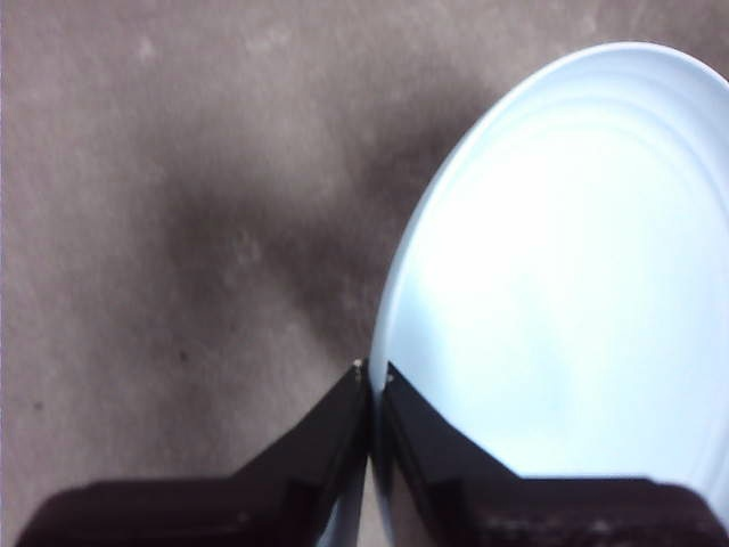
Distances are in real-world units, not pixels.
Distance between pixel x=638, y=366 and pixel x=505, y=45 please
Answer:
It's about 266 millimetres.
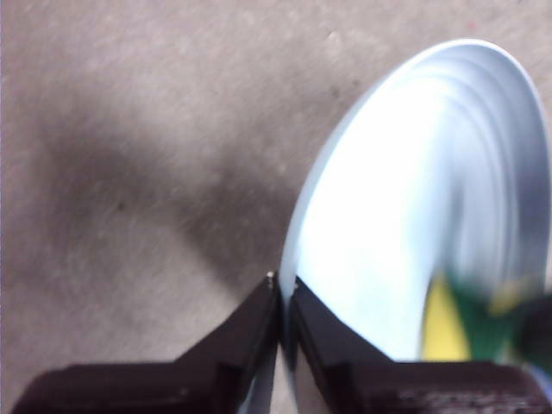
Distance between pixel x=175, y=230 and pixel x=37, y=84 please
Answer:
It's about 137 millimetres.
